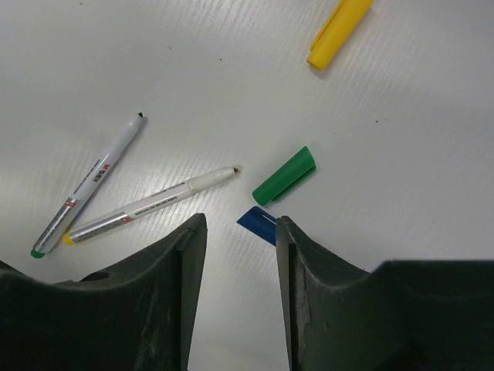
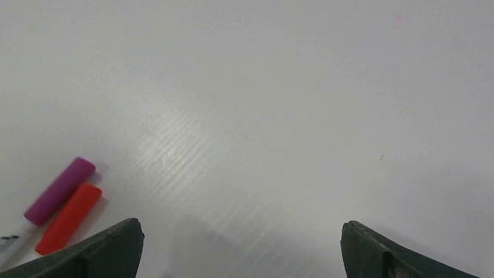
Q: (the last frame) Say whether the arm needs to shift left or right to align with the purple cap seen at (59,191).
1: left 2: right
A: 1: left
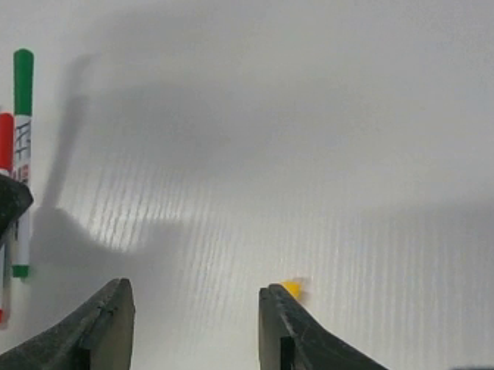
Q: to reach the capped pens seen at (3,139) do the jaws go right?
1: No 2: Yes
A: 1: No
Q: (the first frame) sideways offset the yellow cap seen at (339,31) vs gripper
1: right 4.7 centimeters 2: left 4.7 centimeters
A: 1: right 4.7 centimeters
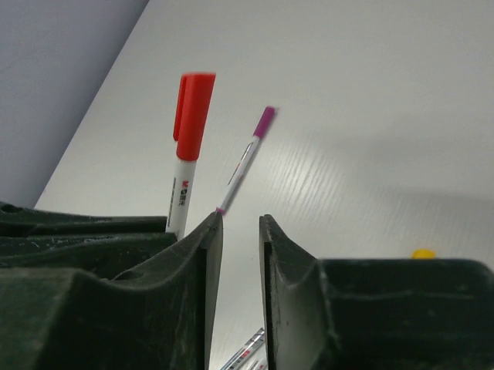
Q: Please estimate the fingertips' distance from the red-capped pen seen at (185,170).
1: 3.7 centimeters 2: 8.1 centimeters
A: 1: 3.7 centimeters
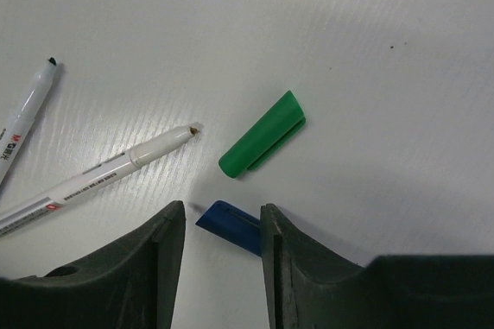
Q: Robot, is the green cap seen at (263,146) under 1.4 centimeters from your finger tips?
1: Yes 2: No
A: 2: No
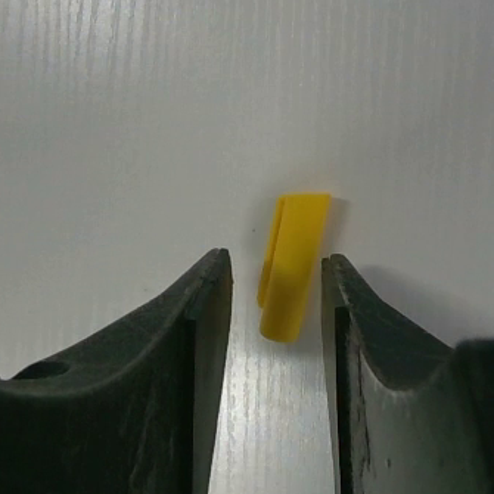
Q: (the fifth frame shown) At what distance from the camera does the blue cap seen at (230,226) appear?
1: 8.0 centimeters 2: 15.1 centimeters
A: 2: 15.1 centimeters
